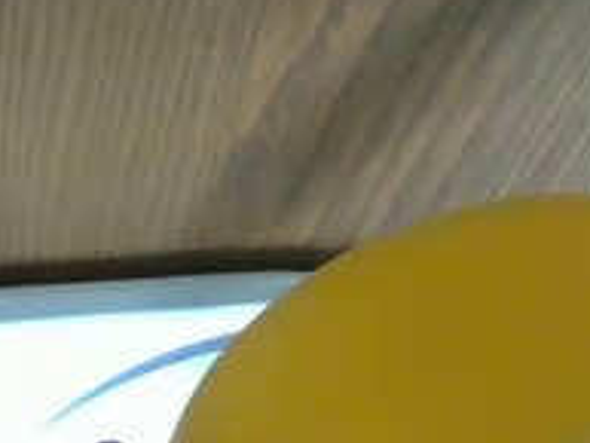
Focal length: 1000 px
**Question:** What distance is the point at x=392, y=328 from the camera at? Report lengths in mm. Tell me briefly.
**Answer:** Approximately 77 mm.

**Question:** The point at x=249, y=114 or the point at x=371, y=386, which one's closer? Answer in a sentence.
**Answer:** The closer one is the point at x=371, y=386.

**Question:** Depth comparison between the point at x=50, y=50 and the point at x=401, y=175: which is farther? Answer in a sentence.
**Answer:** The point at x=401, y=175, it's more distant.

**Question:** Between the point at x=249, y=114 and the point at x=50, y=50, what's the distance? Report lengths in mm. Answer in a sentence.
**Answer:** The distance is about 55 mm.

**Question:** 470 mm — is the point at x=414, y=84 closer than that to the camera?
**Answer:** Yes.

